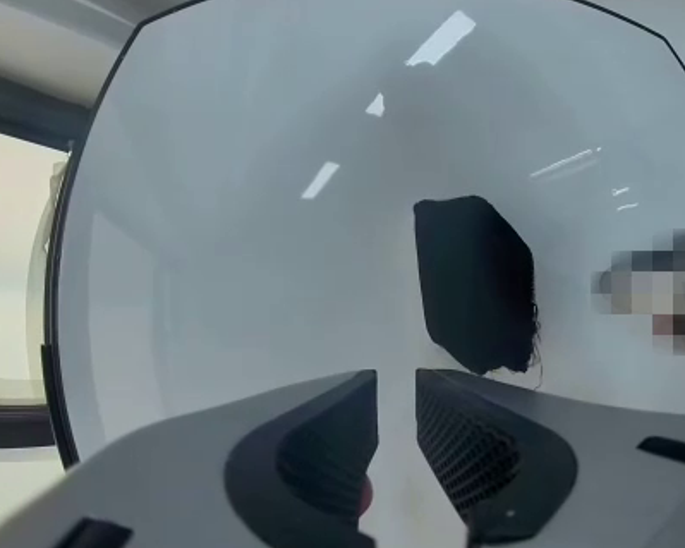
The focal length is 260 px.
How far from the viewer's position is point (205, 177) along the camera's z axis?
254 millimetres

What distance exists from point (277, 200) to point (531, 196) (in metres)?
0.244

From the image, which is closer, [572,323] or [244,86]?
[572,323]

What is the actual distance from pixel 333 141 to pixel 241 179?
0.321 ft

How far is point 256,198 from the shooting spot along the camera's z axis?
24.2cm

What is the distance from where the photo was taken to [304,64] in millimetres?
247

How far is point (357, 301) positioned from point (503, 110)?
248mm

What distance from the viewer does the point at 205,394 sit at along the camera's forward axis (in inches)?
9.43

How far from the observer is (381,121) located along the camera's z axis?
226 millimetres

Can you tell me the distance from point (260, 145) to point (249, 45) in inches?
6.63

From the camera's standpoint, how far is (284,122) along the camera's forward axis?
9.60 inches

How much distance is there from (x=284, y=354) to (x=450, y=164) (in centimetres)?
22.9

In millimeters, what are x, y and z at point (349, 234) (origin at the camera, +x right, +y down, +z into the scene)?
(5, -34, 225)

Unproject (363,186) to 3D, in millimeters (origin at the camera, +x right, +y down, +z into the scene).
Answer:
(17, -79, 225)

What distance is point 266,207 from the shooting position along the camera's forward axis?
0.239 meters

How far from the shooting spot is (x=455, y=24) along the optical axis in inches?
8.69

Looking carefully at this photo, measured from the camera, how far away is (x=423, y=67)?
0.223 metres

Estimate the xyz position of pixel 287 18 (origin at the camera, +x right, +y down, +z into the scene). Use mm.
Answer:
(-96, -336, 260)

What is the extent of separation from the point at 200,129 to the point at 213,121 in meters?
0.019
